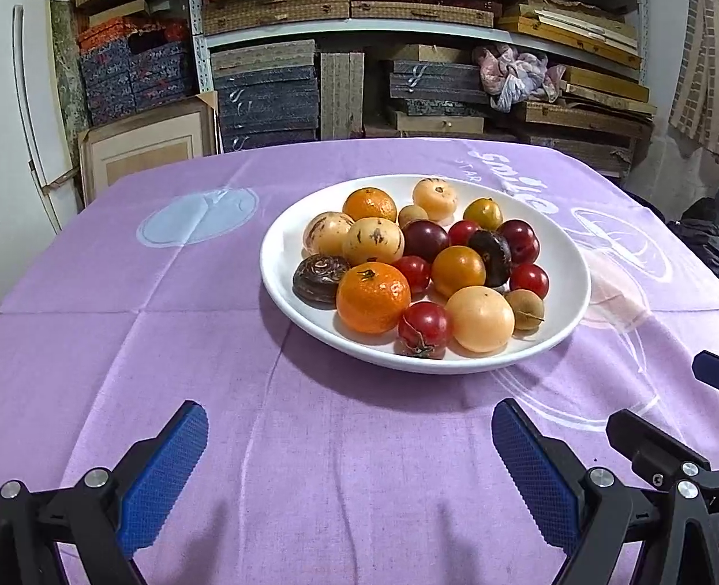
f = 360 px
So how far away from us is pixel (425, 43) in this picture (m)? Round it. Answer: 1.13 m.
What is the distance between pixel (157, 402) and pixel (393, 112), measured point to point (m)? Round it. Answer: 1.32 m.
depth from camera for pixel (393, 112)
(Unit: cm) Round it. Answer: 124 cm.
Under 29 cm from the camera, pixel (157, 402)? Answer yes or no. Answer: Yes.
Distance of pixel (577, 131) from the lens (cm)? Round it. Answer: 117 cm.
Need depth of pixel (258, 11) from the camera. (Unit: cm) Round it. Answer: 91 cm.
